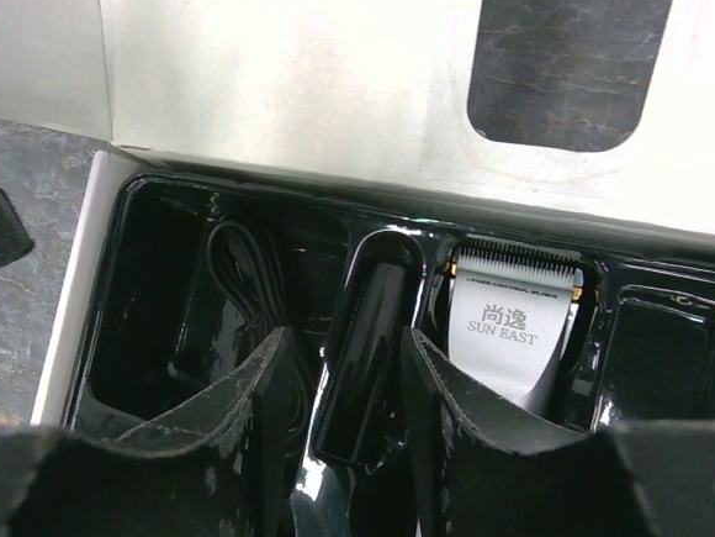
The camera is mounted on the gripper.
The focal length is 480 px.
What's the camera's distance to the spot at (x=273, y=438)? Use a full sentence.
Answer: Measured from the camera, the spot at (x=273, y=438) is 0.101 m away.
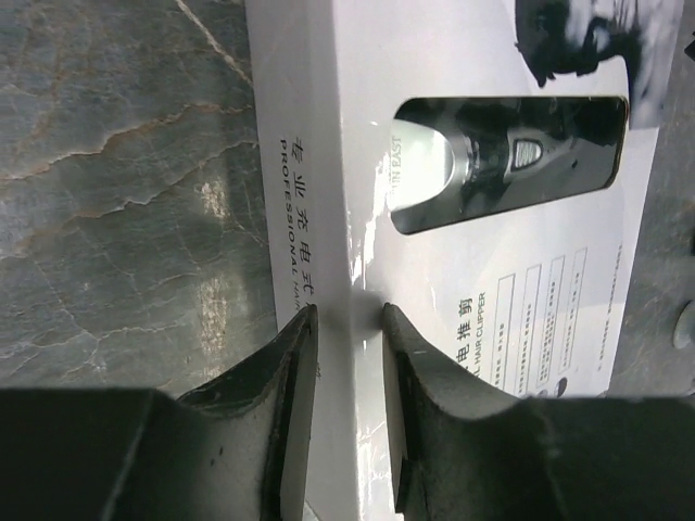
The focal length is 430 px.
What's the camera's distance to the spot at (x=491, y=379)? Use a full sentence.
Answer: Measured from the camera, the spot at (x=491, y=379) is 0.201 m away.
